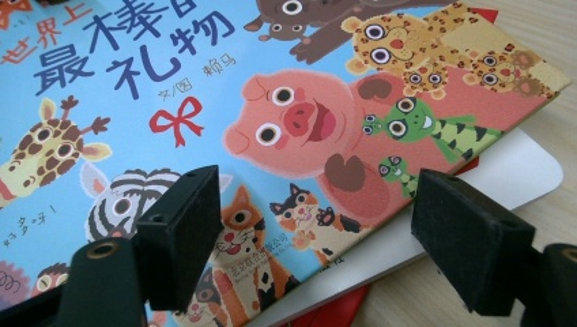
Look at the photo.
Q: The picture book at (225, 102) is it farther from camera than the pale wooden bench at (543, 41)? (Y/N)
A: N
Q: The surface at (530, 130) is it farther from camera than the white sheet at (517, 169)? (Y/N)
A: Y
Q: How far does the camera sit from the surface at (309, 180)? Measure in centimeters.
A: I'd say 9.7 cm.
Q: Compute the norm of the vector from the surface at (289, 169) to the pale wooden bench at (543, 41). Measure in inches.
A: About 6.3 in, straight-line.
